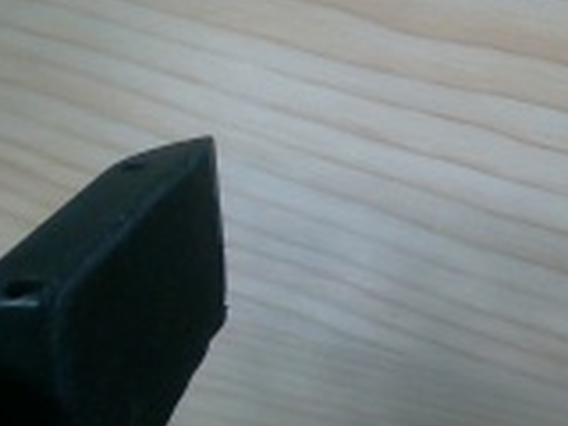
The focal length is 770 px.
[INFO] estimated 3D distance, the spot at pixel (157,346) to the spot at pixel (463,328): 5.9 cm.
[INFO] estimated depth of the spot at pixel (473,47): 15.5 cm.
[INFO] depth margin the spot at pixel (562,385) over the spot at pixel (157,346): 3.3 cm.
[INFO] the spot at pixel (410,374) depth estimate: 12.3 cm.
